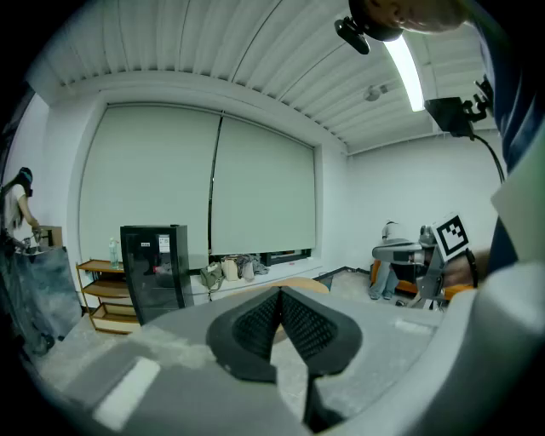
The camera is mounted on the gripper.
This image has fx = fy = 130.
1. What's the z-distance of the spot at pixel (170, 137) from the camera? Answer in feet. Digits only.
3.7
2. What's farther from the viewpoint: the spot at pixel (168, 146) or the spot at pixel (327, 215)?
spot at pixel (327, 215)
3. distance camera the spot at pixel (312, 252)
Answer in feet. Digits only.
7.5
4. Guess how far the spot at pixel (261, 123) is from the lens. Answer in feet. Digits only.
5.5
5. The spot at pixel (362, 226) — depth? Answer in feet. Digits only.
7.6
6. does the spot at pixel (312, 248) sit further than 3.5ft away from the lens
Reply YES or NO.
YES.
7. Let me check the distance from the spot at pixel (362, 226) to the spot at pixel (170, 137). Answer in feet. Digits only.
11.3
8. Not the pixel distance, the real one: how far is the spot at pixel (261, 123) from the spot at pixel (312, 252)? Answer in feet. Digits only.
7.7
